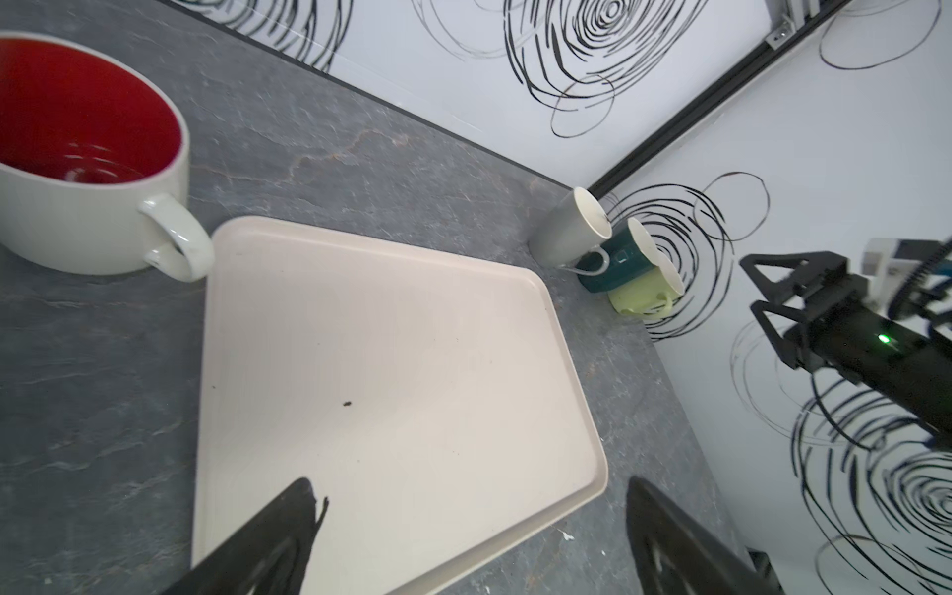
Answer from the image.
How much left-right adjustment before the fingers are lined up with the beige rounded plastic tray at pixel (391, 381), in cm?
left by 6.9 cm
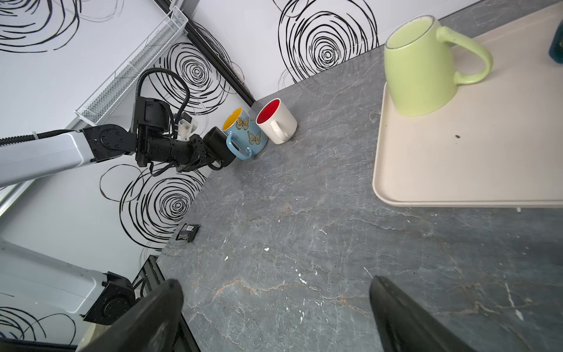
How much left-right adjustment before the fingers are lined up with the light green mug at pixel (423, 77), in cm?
right by 19.9 cm
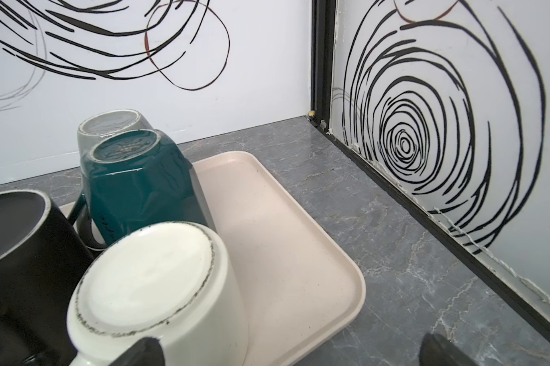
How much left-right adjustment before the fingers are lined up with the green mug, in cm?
left by 9.9 cm
